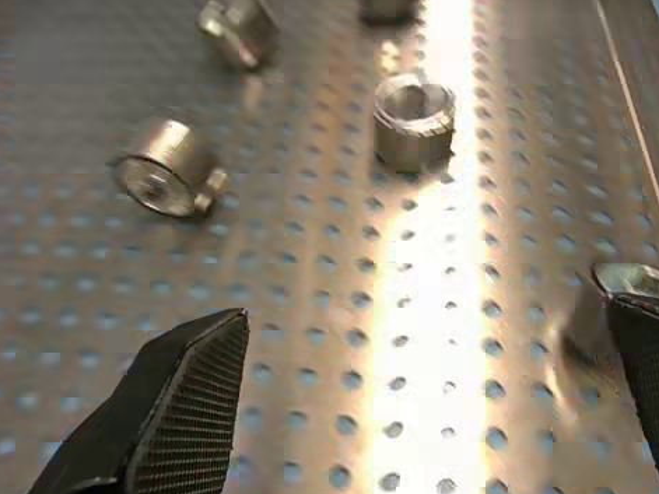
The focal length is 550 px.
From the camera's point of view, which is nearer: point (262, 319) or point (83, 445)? Point (83, 445) is nearer the lens.
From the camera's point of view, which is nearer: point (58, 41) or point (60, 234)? Point (60, 234) is nearer the lens.
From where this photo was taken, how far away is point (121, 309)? I'd say 19.3 centimetres.
